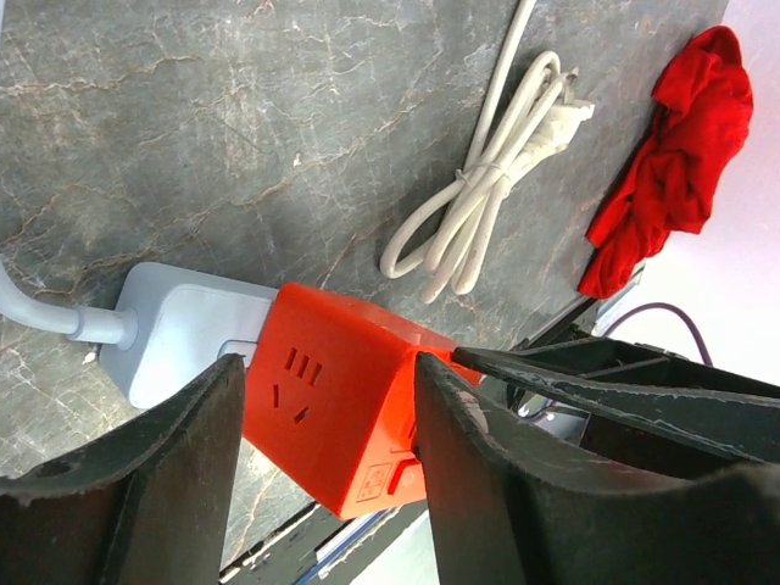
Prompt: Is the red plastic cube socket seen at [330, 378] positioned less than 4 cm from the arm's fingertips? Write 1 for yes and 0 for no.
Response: 1

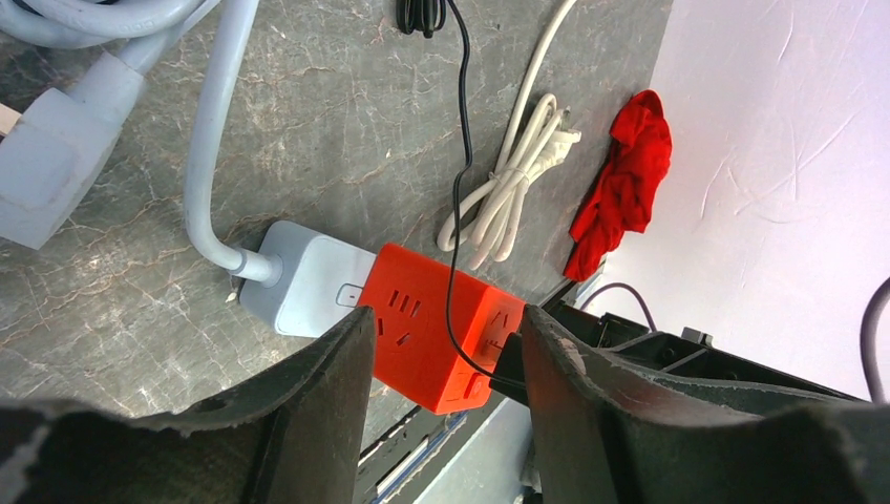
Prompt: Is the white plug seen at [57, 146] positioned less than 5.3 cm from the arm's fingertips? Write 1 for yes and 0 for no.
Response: 0

